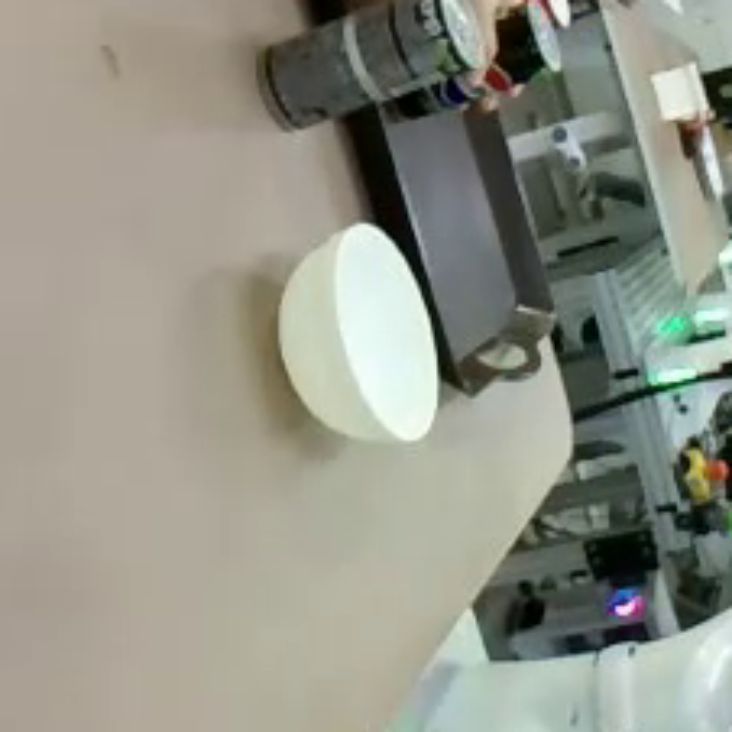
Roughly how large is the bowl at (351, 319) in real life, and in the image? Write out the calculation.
Actual size ≈ 10.4 cm
Edges: (325, 245), (391, 442)
Size in the image = √((391 - 325)² + (442 - 245)²) = 208 px
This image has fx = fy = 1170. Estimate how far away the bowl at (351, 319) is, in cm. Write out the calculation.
Depth = focal length · actual size / size in the image = 1170 · 10.4 / 208 = 58.5 cm
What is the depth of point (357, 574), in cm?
64.9
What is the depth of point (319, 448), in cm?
64.0
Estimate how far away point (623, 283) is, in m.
2.606
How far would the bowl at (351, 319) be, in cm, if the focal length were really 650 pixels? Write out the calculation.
Depth = focal length · actual size / size in the image = 650 · 10.4 / 208 = 32.5 cm
